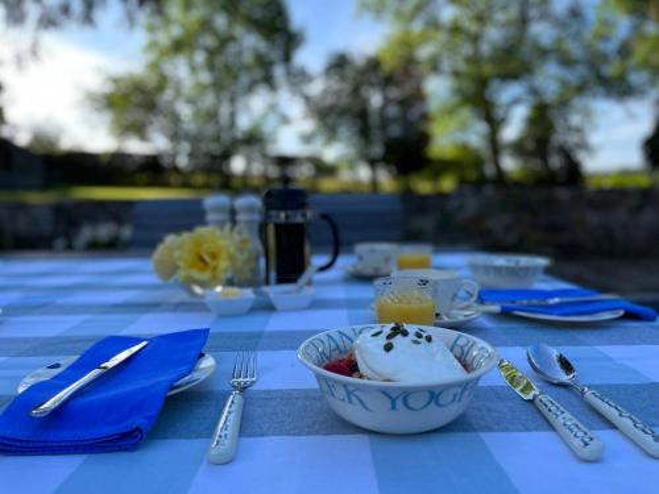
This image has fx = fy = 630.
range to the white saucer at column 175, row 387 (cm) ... 57.6
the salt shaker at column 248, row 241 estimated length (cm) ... 15.5
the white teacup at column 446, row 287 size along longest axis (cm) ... 10.9
